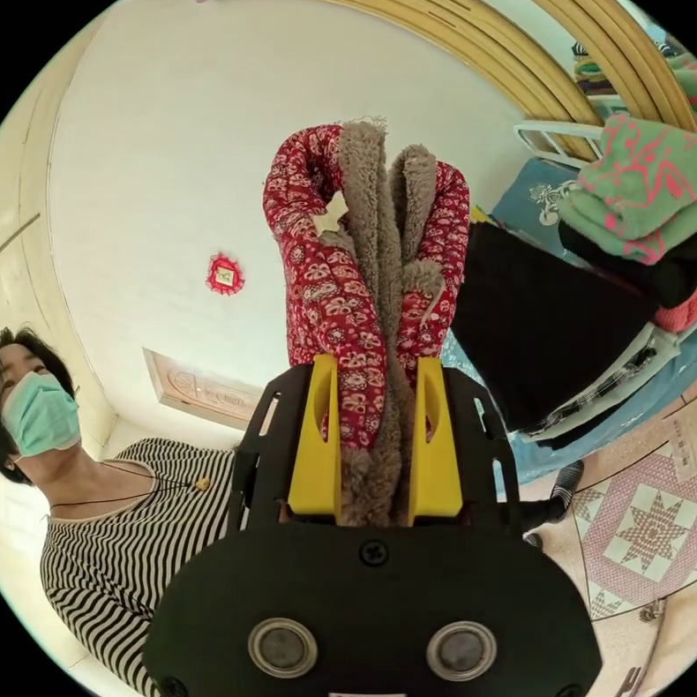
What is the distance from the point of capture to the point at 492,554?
0.037 metres

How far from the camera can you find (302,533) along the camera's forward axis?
0.046m

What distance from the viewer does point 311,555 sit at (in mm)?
42

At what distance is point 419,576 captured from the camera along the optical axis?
1.43 inches

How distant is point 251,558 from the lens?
1.62 inches

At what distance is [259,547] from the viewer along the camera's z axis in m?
0.043

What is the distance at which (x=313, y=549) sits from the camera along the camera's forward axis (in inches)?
1.70
